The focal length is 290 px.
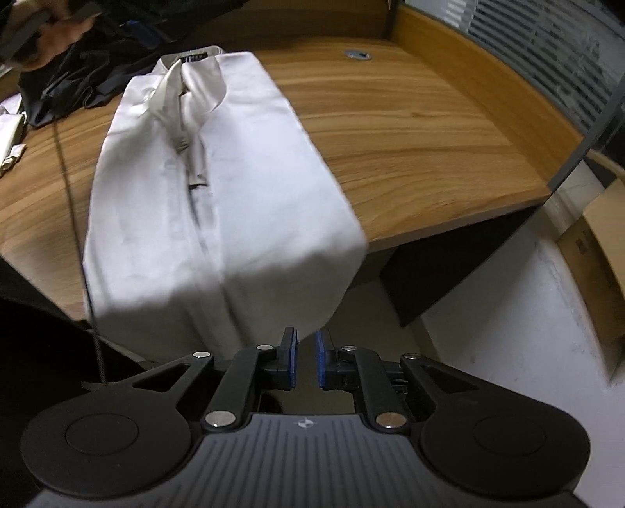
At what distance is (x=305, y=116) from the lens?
35.5 centimetres

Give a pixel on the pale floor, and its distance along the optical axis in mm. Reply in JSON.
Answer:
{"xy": [508, 332], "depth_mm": 587}

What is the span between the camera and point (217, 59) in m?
0.408

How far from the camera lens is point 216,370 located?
3.12 inches

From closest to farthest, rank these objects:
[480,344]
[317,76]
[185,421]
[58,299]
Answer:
[185,421] → [58,299] → [317,76] → [480,344]

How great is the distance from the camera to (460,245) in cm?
64.4

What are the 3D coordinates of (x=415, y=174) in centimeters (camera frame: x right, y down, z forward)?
(13.1, -10.6, 31.8)

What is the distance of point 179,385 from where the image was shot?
0.208 feet

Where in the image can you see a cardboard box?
(598, 250)

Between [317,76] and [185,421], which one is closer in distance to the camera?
[185,421]

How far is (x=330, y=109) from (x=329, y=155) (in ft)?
0.348

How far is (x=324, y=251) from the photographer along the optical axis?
24.8 cm

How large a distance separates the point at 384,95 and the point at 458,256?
1.449ft

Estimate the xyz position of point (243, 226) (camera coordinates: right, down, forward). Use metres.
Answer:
(-0.052, -0.033, 0.246)

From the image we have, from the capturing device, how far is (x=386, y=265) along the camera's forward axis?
41.76 inches

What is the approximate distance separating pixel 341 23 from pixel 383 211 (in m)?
0.578

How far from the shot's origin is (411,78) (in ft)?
1.518

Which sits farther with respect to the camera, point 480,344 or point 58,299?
point 480,344

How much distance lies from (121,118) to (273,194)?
287mm
